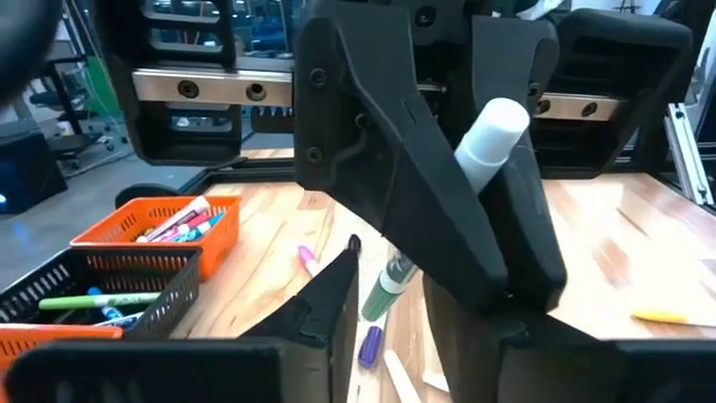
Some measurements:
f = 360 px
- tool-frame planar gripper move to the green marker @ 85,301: Left 269 millimeters and down 145 millimeters
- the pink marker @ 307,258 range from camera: 407 millimeters
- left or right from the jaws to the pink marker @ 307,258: Left
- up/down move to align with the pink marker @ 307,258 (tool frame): Down 139 millimeters
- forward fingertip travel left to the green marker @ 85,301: 188 millimeters
